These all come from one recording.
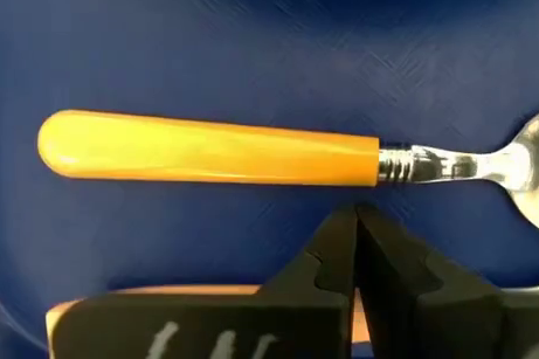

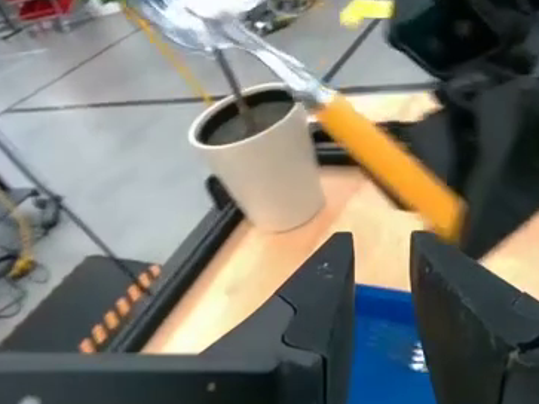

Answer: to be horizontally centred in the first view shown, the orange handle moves right.
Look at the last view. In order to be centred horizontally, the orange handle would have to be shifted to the left.
